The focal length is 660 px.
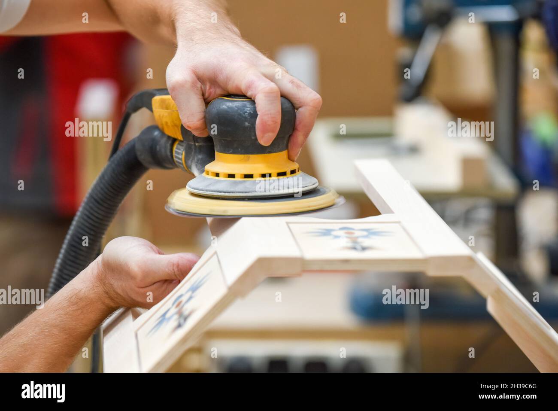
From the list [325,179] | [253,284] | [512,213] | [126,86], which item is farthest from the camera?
[126,86]

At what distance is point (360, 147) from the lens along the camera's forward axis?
2449 mm

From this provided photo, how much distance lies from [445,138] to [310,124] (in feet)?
5.06

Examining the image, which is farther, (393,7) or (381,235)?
(393,7)

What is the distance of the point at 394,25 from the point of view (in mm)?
2729

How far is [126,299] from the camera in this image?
72 cm

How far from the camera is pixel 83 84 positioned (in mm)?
3121

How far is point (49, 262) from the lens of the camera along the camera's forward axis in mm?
3412

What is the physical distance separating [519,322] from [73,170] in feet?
9.16

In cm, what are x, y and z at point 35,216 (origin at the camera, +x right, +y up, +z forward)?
(-122, -5, 332)

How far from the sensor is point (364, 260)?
21.8 inches

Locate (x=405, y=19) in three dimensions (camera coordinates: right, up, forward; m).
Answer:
(0.49, 0.72, 2.56)

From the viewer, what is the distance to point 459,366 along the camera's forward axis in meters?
2.45

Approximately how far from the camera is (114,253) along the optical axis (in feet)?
2.30

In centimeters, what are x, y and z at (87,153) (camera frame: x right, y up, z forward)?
(-53, 15, 184)

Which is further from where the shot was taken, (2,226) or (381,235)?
(2,226)

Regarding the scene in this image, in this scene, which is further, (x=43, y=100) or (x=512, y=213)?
(x=43, y=100)

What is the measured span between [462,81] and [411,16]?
491 mm

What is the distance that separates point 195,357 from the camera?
223cm

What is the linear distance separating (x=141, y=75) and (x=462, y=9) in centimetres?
169

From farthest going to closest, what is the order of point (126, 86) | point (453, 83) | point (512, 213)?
point (126, 86)
point (453, 83)
point (512, 213)

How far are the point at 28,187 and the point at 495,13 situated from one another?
87.1 inches
